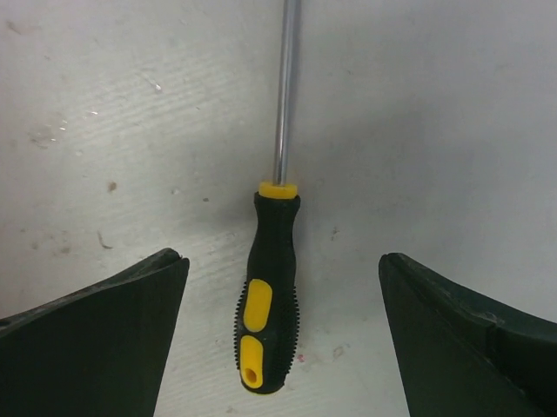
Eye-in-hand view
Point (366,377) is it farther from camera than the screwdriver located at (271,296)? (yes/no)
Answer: Yes.
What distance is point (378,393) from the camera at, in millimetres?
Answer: 211 mm.
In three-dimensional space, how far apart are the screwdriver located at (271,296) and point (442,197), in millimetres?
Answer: 92 mm.
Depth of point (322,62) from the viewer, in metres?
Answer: 0.155 m.
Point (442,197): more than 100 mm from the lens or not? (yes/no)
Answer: Yes.
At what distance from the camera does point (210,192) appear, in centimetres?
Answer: 17.2 cm.
